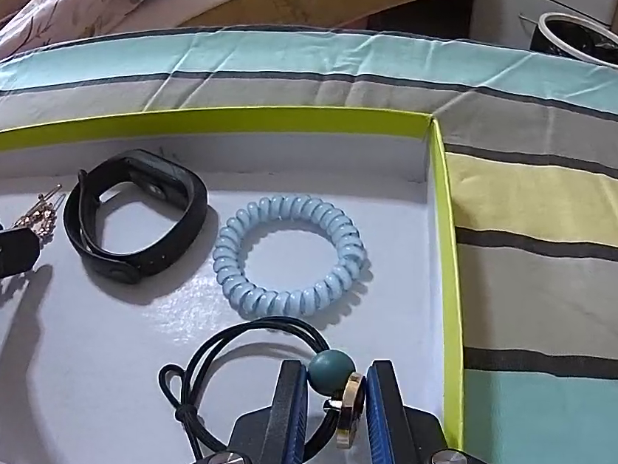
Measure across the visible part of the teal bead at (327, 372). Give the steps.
Actual size ≈ 1.3 cm
Endpoints: (317, 392), (340, 350)
Apparent size = sqrt((340 - 317)^2 + (392 - 350)^2) = 48 px
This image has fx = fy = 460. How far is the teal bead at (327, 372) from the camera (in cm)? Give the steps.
Distance = focal length * actual size / apparent size = 460 * 1.3 / 48 = 12.5 cm
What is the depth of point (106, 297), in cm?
15.9
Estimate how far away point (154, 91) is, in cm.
24.4
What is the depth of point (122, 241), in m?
0.175
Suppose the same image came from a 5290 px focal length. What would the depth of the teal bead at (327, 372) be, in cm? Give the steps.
Distance = focal length * actual size / apparent size = 5290 * 1.3 / 48 = 143.3 cm
